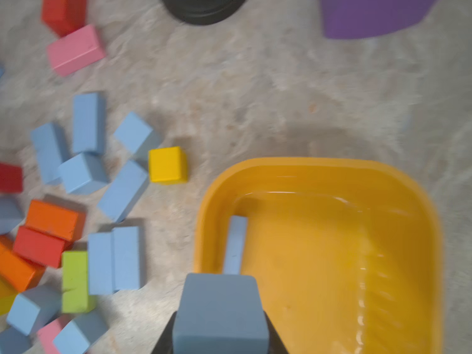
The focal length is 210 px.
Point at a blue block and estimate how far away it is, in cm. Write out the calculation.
Position in the image: (220, 306)
Edge pixels: (174, 324), (267, 324)
Apparent size = 267 − 174 = 93 px
Real size ≈ 3.0 cm
Distance from the camera = focal length × real size / apparent size = 210 × 3.0 / 93 = 6.8 cm
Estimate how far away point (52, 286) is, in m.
0.245
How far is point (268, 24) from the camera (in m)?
0.230
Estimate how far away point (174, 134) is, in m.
0.238
